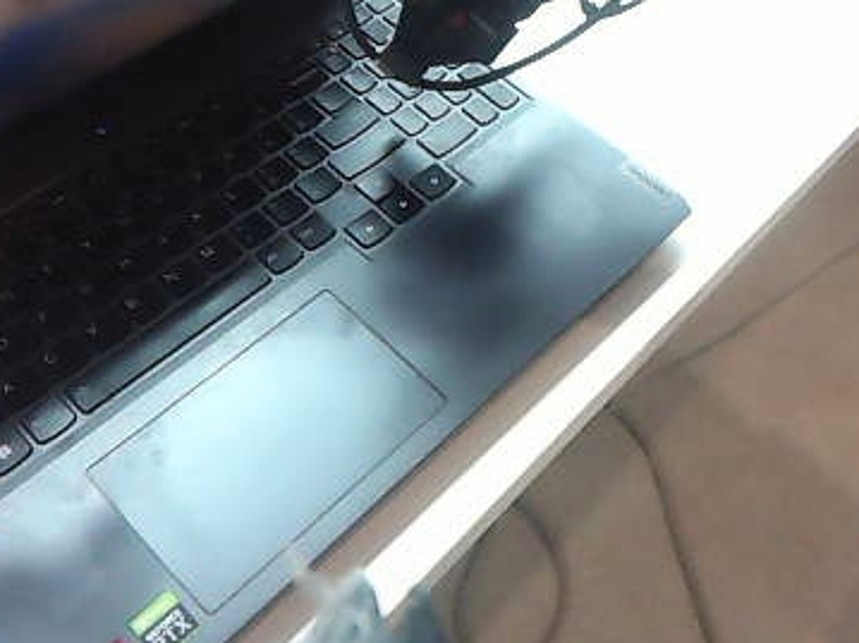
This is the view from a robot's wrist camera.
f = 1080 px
Along the gripper's forward direction, how far do the fingertips have left to the laptop seen at x=104, y=285? [centimeters]
32.1
Which way must you shift to be aligned with the laptop seen at x=104, y=285: left or right?
left
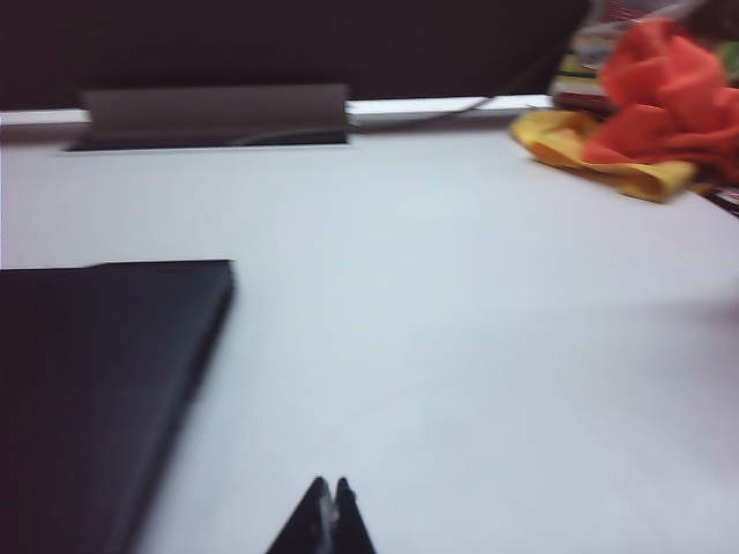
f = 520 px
Along the gripper's forward direction, how far do the fingertips have left to the laptop seen at x=106, y=345? [centimeters]
17.9
Which way must you shift to be aligned with the laptop seen at x=106, y=345: left or right?
left
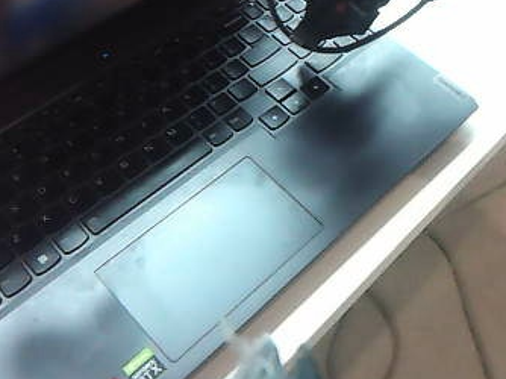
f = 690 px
Along the gripper's forward direction, how far do the fingertips have left to the laptop seen at x=102, y=161? [centimeters]
31.5
Which way must you shift to be aligned with the laptop seen at x=102, y=161: left or right?
left
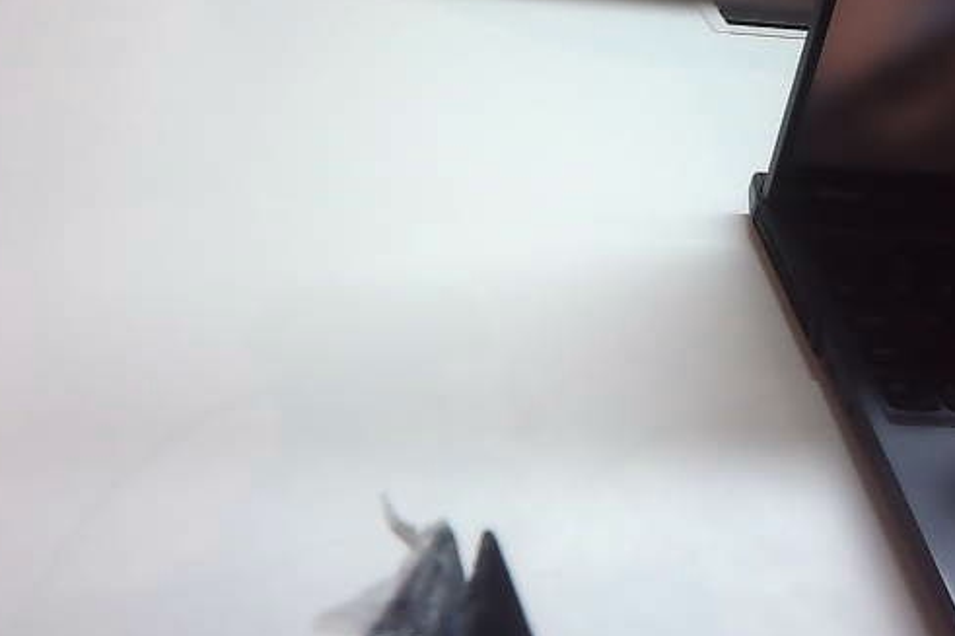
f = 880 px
Along the gripper's forward direction, how far do the fingertips have left to the laptop seen at x=952, y=207? [centimeters]
29.7
Which way must you shift to be aligned with the laptop seen at x=952, y=207: left or right?
right
